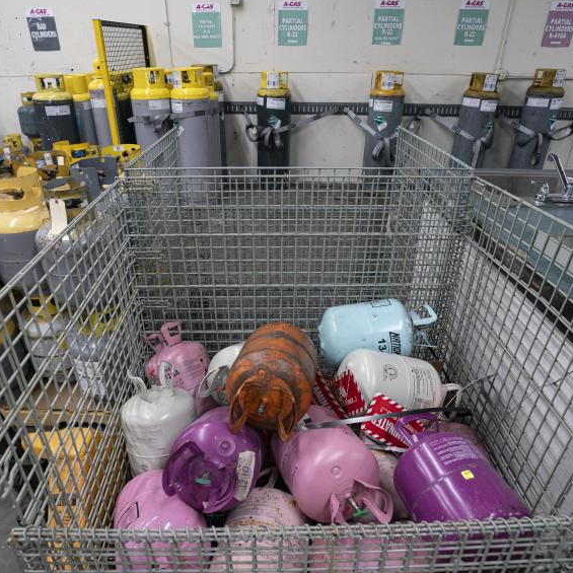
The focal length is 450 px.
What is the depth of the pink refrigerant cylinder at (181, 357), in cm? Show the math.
Edge pixels: (178, 320), (178, 388)
Physical span ~ 23.6 cm
Span in pixels = 388 - 320 = 68 px
Distance = focal length * physical span / span in pixels = 450 * 23.6 / 68 = 156.2 cm
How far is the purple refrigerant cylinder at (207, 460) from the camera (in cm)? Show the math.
Edge pixels: (247, 426), (185, 503)
Physical span ~ 23.9 cm
Span in pixels = sqrt((247 - 185)**2 + (503 - 426)**2) = 99 px
Distance = focal length * physical span / span in pixels = 450 * 23.9 / 99 = 108.6 cm
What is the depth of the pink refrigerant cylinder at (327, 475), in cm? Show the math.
Edge pixels: (279, 470), (379, 470)
Physical span ~ 24.3 cm
Span in pixels = 379 - 279 = 100 px
Distance = focal length * physical span / span in pixels = 450 * 24.3 / 100 = 109.3 cm
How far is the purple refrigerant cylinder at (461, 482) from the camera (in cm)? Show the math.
Edge pixels: (396, 491), (515, 491)
Physical span ~ 26.7 cm
Span in pixels = 515 - 396 = 119 px
Distance = focal length * physical span / span in pixels = 450 * 26.7 / 119 = 101.0 cm
